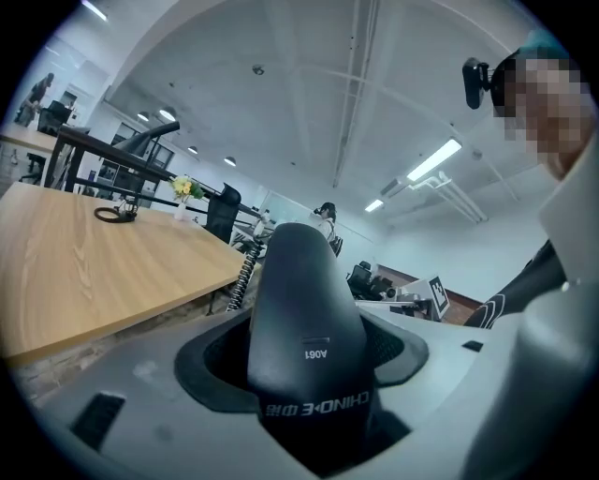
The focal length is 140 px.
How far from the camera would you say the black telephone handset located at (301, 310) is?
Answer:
8.5 cm or so.
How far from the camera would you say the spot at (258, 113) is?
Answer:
282.5 cm or so.
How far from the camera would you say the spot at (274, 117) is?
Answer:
284.5 cm or so.
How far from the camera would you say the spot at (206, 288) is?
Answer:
41.3 cm or so.
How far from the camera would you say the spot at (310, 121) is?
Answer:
264.3 cm or so.
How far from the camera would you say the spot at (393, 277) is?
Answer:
393.6 cm or so.
